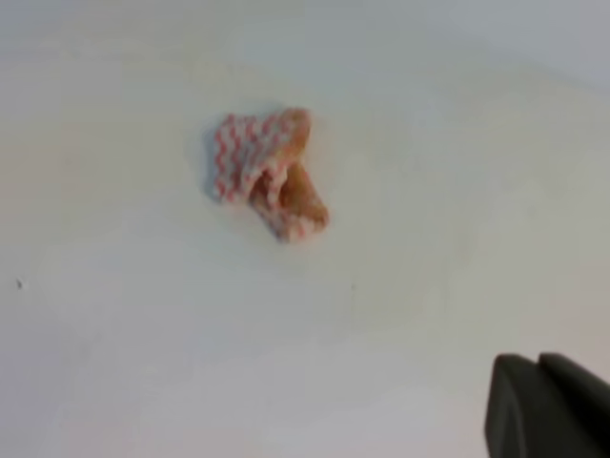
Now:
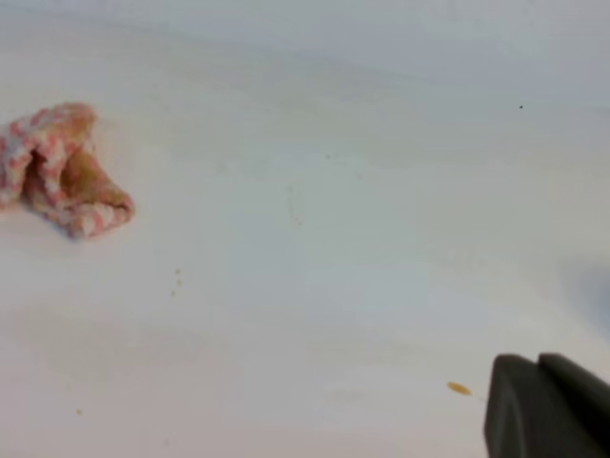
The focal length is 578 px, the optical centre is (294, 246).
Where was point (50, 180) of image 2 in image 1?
[272, 193]
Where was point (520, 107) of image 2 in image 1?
out of view
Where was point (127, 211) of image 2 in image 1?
[323, 222]
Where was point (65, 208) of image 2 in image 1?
[278, 215]
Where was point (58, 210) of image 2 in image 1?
[273, 214]
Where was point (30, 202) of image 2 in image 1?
[253, 202]
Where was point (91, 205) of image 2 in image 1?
[298, 217]
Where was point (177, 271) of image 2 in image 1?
[353, 293]
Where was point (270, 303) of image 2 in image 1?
[420, 344]
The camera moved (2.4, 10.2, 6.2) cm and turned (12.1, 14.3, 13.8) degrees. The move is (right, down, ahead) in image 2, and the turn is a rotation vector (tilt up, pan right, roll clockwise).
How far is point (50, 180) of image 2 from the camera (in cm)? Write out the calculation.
In image 1: (272, 193)
Lens distortion: small
Without the rotation = (272, 193) rotated by (-12.1, -14.3, -13.8) degrees = (126, 341)
Parallax in y = 341 − 180 = 161 px
Pixels from centre = 341 − 246 = 95 px
Depth = (focal length × move down − pixels from centre × move ahead) ÷ parallax = (578 × 10.2 − 95 × 6.2) ÷ 161 = (5895.6 − 589) ÷ 161 = 5306.6 ÷ 161 = 33.0 cm
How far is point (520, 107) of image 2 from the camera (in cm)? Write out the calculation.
In image 1: out of view, so can't triangulate
Estimated depth ≈ 51.2 cm
